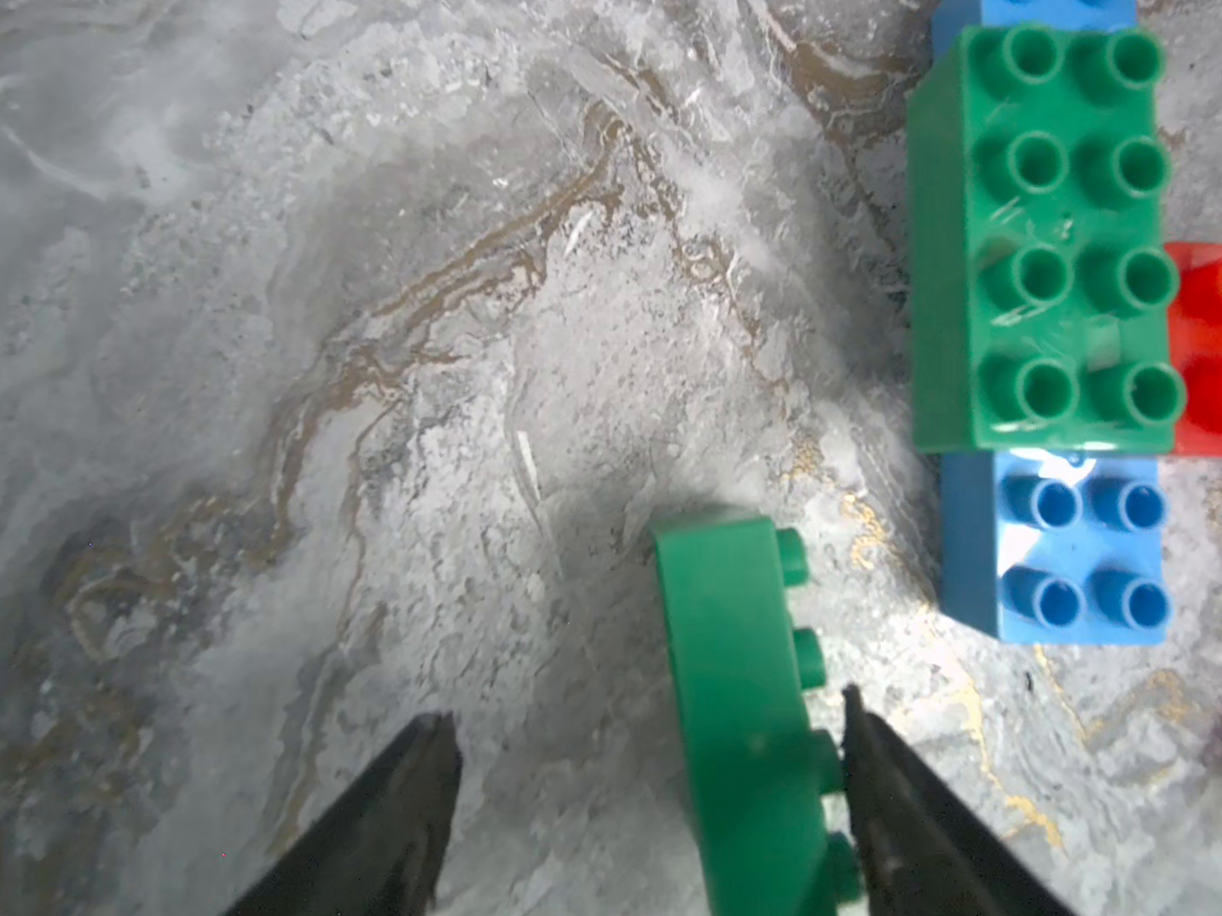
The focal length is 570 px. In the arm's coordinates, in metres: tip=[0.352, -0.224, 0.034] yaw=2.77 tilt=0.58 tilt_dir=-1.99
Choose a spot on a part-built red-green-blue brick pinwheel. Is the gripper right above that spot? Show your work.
Part-built red-green-blue brick pinwheel: pixel (1033, 232)
Going straight down, the gripper lands at: (646, 698)
Error right in the image: about 0.064 m
Error up in the image: about 0.081 m
Image right, in the arm's axes = (cos(yaw), sin(yaw)) = (cos(2.77), sin(2.77)) = (-0.932, 0.363)
Image up, in the arm's axes = (-sin(yaw), cos(yaw)) = (-0.363, -0.932)
Move = error right * image right + error up * image up = 0.064 * (-0.932, 0.363) + 0.081 * (-0.363, -0.932) = (-0.089, -0.052) m
Target = tip + move = (0.352, -0.224) + (-0.089, -0.052) = (0.263, -0.276) m
Length of the move = sqrt((-0.089)^2 + (-0.052)^2) = 0.103 m
Lined up (within 0.02 m)? 0.103 >= 0.02, so no
